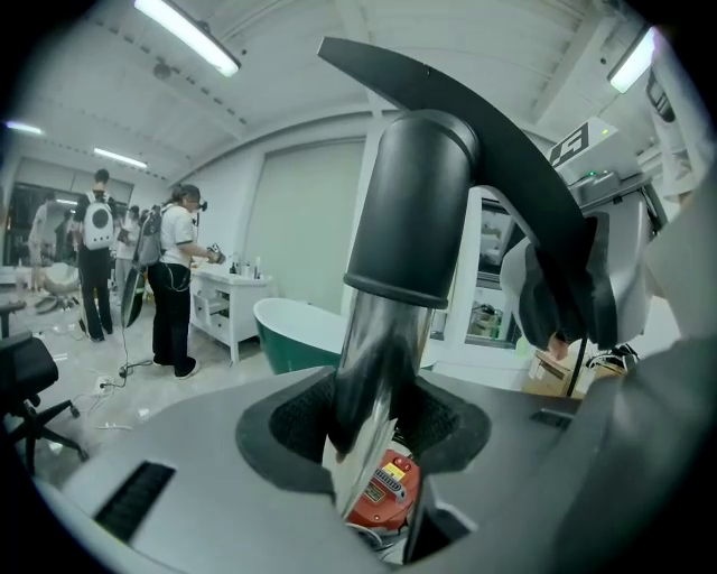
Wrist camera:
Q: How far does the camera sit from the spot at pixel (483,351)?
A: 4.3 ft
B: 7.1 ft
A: A
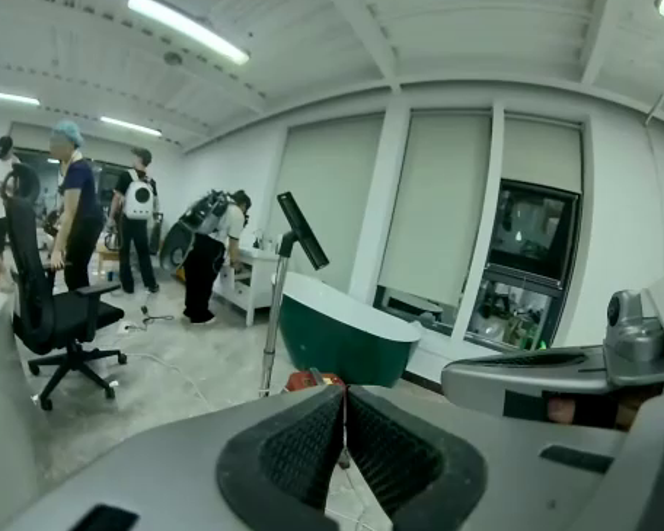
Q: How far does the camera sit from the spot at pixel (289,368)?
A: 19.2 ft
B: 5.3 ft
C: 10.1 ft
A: B
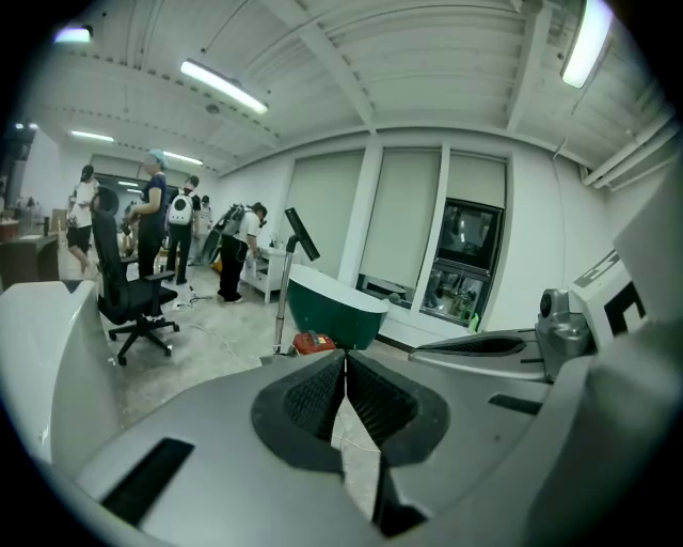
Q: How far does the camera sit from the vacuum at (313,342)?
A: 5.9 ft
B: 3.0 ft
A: B
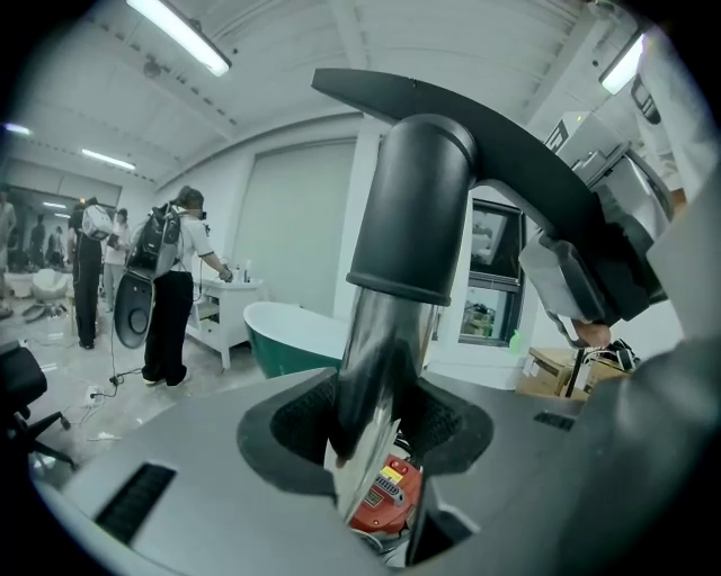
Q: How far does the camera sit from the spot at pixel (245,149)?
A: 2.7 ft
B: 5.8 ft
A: B
